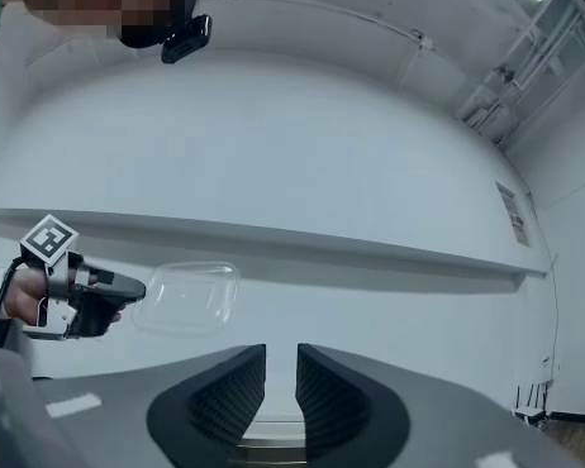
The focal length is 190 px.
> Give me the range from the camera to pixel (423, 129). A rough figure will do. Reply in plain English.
Depth: 1.17 metres.
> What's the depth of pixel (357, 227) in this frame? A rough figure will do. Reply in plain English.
0.74 metres from the camera.
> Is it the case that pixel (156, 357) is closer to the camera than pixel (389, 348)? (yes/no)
Yes.
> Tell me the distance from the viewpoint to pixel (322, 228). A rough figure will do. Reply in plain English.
Roughly 0.71 metres.
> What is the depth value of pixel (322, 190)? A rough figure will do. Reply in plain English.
Maybe 0.77 metres.
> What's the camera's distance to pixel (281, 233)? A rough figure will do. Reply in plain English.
Approximately 0.73 metres.
